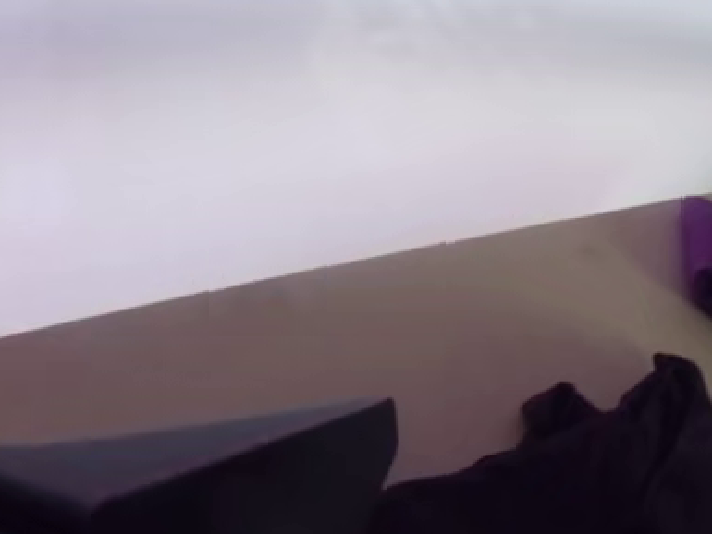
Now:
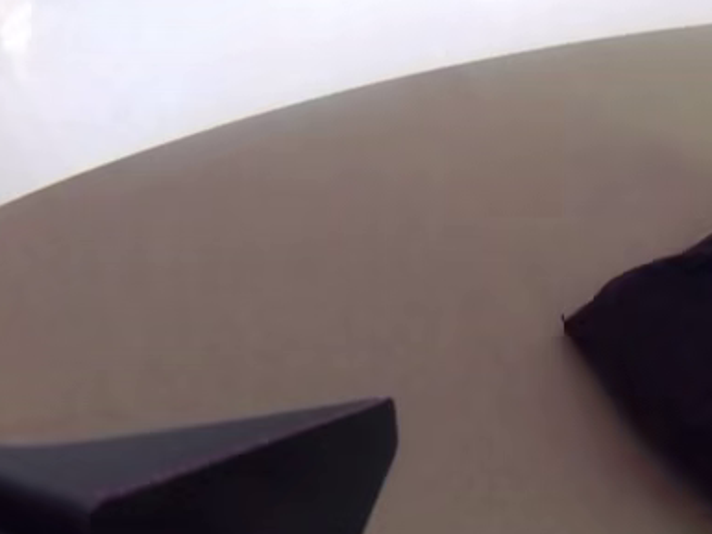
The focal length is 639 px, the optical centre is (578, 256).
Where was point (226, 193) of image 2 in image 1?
[74, 391]
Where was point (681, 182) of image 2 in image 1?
[478, 394]
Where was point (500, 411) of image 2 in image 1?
out of view
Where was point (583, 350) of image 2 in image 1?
out of view
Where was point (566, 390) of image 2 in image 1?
out of view
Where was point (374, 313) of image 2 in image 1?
hidden
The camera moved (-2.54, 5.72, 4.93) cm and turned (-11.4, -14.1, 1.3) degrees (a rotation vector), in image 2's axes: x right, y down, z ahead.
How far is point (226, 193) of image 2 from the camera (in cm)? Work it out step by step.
Same point in image 1: (74, 391)
Lens distortion: too large to triangulate
Depth ≈ 31.8 cm
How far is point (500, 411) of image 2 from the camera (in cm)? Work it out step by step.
Same point in image 1: out of view, so can't triangulate
Depth ≈ 31.1 cm
